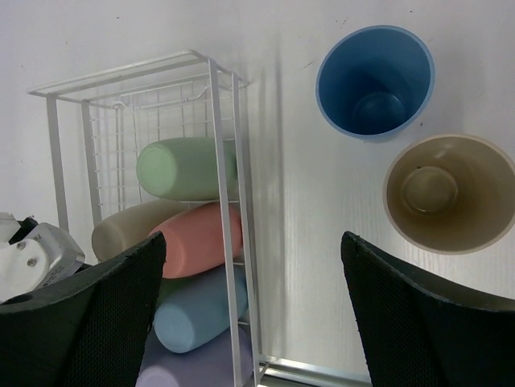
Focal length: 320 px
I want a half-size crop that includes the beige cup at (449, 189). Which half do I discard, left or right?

Left.

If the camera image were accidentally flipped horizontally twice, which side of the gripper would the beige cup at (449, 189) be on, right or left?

Right.

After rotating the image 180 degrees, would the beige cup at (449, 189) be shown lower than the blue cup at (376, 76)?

No.

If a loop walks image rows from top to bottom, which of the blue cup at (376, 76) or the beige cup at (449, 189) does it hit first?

The blue cup.

